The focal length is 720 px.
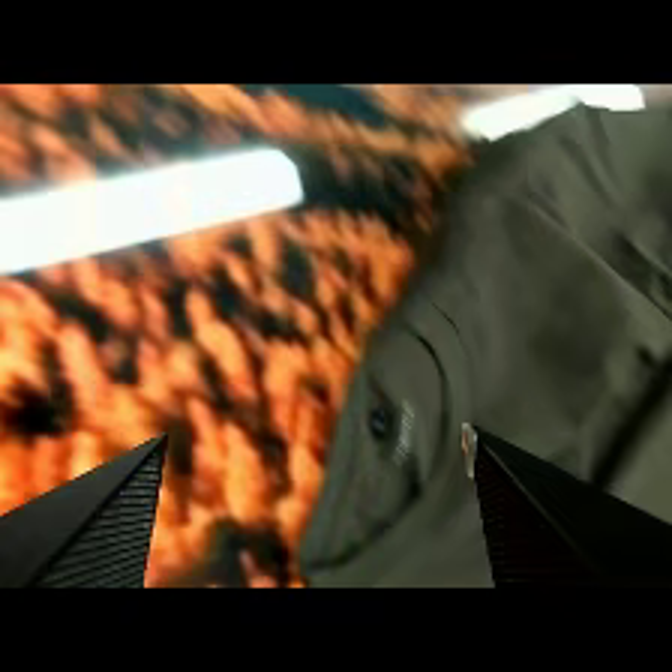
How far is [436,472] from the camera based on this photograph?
1.493 ft

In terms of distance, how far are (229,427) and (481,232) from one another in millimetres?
219

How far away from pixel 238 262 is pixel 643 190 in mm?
351

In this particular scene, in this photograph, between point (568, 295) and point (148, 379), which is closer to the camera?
point (148, 379)

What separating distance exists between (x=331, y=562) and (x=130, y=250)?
21.1 cm

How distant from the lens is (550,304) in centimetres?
51.0

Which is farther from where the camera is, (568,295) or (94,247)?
(568,295)

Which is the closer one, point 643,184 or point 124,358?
point 124,358

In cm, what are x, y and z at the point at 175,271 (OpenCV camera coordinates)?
(-7.2, -4.0, 37.7)

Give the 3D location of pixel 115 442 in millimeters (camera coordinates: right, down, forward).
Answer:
(-99, 47, 359)

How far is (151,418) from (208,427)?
0.031 m

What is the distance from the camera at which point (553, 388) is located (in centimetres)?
51.0

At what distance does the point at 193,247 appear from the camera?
383mm

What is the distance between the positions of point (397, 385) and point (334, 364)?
45mm

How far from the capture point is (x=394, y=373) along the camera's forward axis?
443 millimetres

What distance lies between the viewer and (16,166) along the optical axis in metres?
0.340

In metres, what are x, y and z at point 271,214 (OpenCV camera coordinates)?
(-0.024, -0.075, 0.407)

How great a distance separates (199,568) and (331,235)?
0.202 m

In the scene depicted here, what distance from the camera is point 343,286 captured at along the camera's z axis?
1.412ft

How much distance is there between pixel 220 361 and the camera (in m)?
0.389

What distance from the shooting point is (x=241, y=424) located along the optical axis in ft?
1.291
